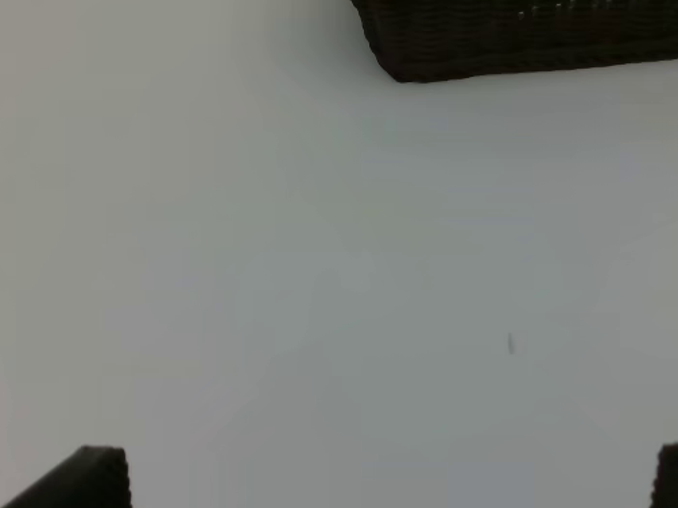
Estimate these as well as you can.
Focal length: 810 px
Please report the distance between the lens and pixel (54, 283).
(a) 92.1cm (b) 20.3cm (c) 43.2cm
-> c
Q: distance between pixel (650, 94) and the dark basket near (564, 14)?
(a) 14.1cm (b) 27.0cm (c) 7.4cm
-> c
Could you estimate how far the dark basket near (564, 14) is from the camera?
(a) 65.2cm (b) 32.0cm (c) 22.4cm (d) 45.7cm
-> d
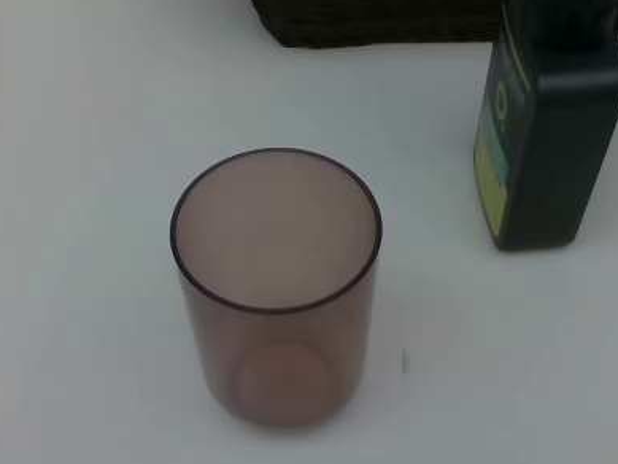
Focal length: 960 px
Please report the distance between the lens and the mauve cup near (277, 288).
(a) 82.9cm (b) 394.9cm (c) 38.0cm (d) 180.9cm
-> c
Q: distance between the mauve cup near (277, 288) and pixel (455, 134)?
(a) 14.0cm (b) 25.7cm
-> a
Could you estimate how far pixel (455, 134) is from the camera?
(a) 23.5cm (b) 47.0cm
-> b
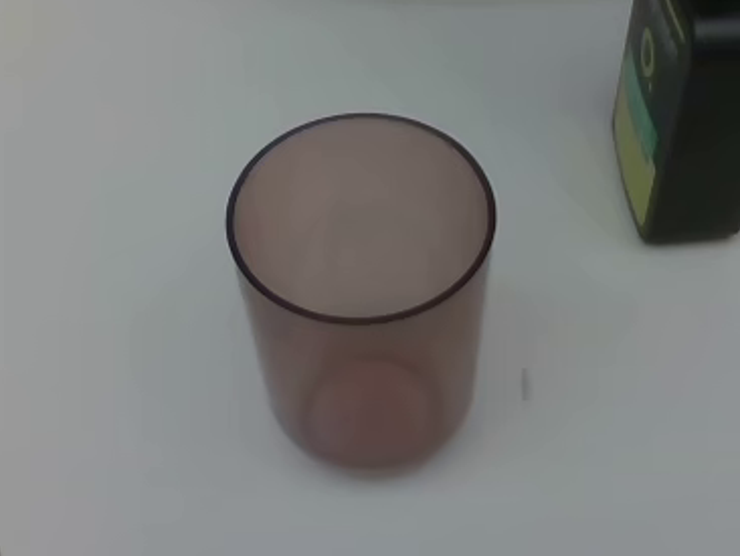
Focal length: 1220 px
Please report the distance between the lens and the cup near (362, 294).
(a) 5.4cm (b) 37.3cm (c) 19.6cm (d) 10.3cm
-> b
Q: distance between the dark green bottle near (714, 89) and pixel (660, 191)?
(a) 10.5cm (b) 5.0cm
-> b
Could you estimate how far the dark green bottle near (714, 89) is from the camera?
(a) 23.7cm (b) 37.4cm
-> b
